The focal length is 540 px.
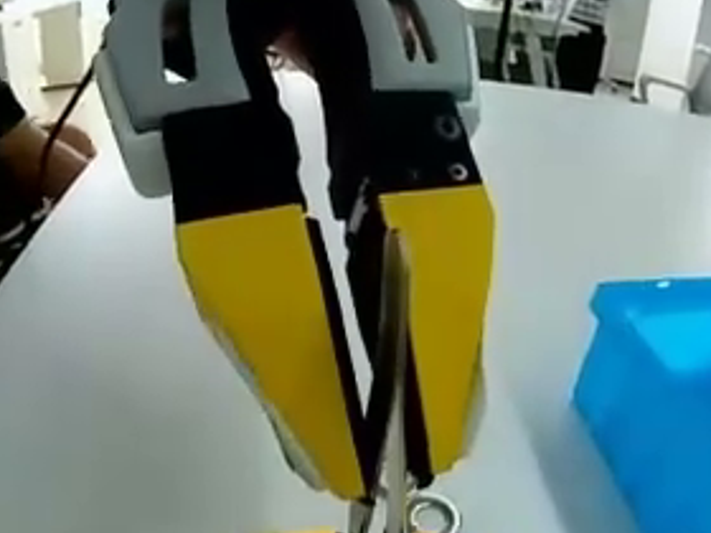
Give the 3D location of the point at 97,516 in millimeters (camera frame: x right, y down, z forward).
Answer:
(-87, 82, 150)

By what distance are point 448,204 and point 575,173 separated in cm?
38.3

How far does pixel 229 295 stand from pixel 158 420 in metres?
0.13

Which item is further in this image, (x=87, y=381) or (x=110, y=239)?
(x=110, y=239)

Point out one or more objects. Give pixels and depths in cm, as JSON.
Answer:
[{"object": "tweezers", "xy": [389, 343], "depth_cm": 8.3}]

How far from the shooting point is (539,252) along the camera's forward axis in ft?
1.01

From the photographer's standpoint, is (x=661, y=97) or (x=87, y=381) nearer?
(x=87, y=381)

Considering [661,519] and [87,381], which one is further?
[87,381]

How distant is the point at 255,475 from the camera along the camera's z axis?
0.17 metres

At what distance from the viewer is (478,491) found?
0.17m

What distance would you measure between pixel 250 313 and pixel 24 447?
0.15m

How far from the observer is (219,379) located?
0.21 m

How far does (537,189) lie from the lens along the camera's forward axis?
1.278 ft

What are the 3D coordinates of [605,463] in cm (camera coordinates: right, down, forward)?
(9.5, 7.4, 17.9)

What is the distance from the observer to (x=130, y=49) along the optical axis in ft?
0.30

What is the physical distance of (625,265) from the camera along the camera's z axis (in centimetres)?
30.4

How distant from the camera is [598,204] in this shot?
0.38 meters

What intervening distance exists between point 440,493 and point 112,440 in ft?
0.39
